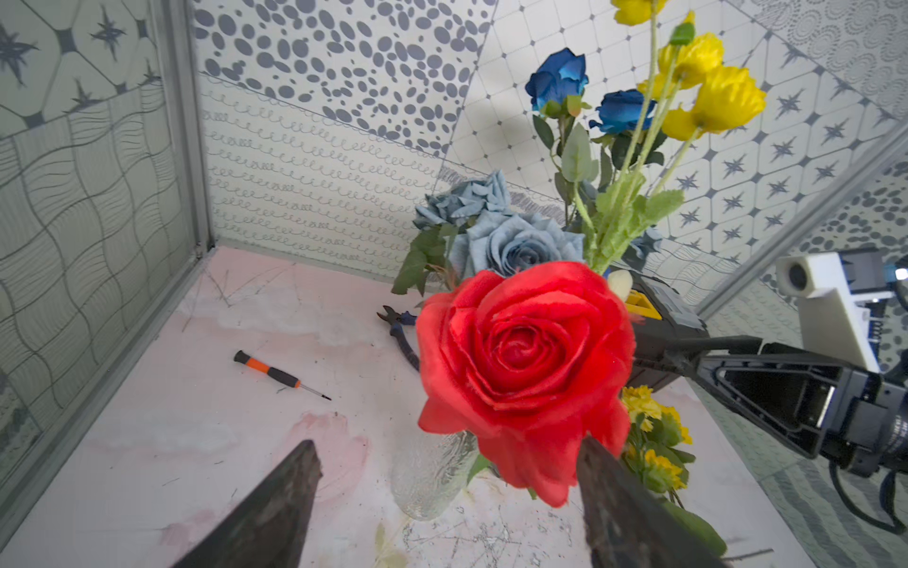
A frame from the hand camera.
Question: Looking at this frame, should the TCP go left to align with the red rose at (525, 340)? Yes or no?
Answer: no

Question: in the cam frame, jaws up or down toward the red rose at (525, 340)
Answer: up

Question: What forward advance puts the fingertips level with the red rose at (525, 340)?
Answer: 33 millimetres

